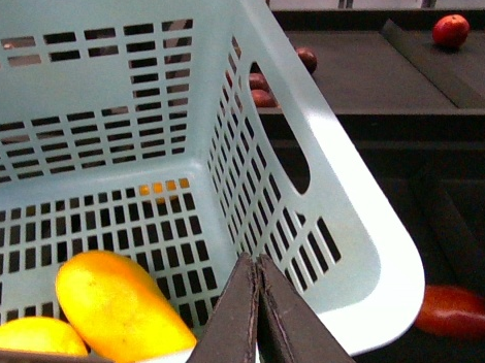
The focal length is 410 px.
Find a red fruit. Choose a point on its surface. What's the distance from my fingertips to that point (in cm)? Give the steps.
Where the fingertips would meet: at (252, 268), depth ≈ 10.0 cm
Red fruit: at (457, 312), depth ≈ 50.6 cm
Forward = object depth - fingertip depth = 50.6 - 10.0 = 40.6 cm
Right of the fingertips ≈ 28.7 cm
Down from the fingertips ≈ 14.8 cm
Distance = √(forward² + right² + down²) = √(40.6² + 28.7² + 14.8²) = 51.9 cm
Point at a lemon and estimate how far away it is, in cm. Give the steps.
Location: (110, 299)
Opposite edges: (83, 338), (155, 285)
Size in the image = √((155 - 83)² + (338 - 285)²) = 89 px
True size ≈ 6.1 cm
Distance from the camera = focal length · true size / size in the image = 410 · 6.1 / 89 = 28.1 cm
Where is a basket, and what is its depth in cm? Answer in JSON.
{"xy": [81, 117], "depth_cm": 38.4}
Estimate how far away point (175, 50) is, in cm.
34.6
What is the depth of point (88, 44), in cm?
32.2
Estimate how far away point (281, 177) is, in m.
0.26
